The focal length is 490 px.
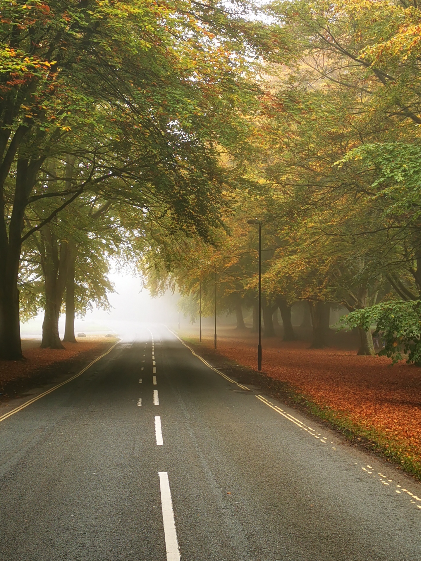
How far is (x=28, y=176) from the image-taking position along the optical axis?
67.6 ft

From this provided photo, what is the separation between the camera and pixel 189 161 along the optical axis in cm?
1633

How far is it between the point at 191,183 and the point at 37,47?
6194mm

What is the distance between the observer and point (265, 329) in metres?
47.1

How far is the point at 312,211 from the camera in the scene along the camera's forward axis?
19246 mm

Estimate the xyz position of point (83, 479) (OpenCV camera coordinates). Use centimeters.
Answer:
(-183, 284, 696)

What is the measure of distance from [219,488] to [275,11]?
15.4 meters

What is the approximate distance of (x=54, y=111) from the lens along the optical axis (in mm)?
12233

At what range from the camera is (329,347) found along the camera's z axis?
36.9 meters

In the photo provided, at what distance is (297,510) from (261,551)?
47.6 inches

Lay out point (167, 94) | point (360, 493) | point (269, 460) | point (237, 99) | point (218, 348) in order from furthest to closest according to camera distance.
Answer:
point (218, 348), point (237, 99), point (167, 94), point (269, 460), point (360, 493)

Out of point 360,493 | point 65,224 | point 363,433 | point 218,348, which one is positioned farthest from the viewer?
point 218,348

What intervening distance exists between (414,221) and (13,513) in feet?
54.5

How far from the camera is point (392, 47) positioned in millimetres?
12934

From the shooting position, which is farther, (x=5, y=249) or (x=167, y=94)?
(x=5, y=249)

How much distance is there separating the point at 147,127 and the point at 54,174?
1628 cm

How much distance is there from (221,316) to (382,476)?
70990 millimetres

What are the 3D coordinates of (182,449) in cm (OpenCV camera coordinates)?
(-52, 296, 861)

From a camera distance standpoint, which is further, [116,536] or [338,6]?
[338,6]

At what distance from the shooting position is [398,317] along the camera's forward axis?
1297 centimetres

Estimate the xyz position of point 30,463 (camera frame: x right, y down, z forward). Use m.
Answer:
(-2.85, 2.87, 7.62)

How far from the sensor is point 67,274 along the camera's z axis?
32958 millimetres

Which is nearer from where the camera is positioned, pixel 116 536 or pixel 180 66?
pixel 116 536
